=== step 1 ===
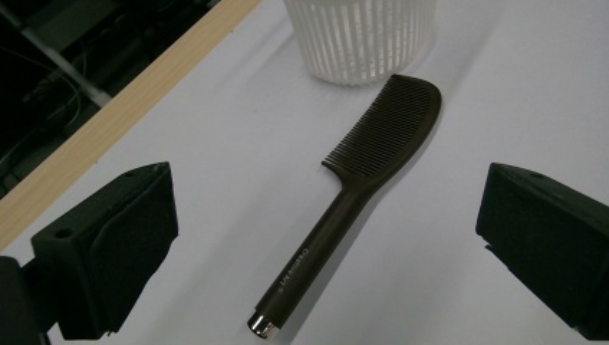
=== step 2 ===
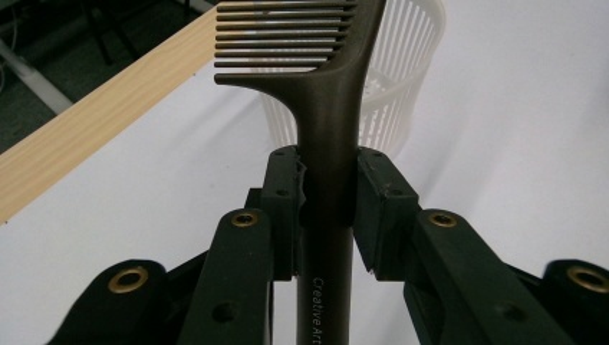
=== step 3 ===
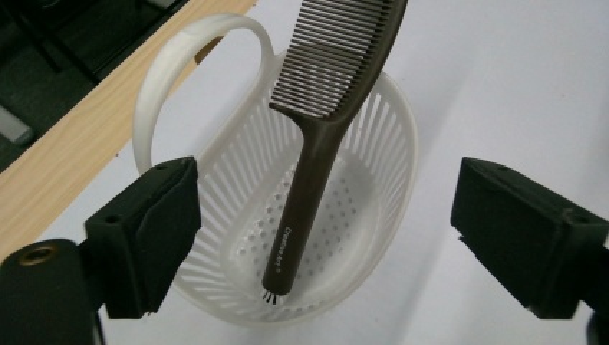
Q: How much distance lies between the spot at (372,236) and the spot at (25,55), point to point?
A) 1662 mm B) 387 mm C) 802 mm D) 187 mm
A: A
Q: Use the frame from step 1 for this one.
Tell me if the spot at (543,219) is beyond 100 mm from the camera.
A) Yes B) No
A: B
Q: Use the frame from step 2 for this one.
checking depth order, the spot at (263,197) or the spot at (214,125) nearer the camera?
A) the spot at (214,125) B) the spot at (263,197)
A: B
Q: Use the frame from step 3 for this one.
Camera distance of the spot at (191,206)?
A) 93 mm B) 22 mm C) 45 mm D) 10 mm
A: A
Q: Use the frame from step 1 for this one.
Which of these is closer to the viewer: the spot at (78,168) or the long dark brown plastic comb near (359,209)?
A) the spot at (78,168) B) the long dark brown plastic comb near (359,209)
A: B
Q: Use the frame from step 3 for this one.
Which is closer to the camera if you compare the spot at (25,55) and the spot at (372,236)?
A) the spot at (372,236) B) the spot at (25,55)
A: A
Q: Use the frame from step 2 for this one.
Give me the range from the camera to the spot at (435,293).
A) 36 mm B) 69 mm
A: B
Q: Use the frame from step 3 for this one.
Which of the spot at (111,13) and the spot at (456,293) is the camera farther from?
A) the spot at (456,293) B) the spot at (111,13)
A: B
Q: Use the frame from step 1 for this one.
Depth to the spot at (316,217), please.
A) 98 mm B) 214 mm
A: B
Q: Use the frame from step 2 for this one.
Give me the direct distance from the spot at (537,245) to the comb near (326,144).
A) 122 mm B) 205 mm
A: B
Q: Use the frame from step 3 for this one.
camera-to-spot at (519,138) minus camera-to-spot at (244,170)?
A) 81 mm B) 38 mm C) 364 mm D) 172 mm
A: B
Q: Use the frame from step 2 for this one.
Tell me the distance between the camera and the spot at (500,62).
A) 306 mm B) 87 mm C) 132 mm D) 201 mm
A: A
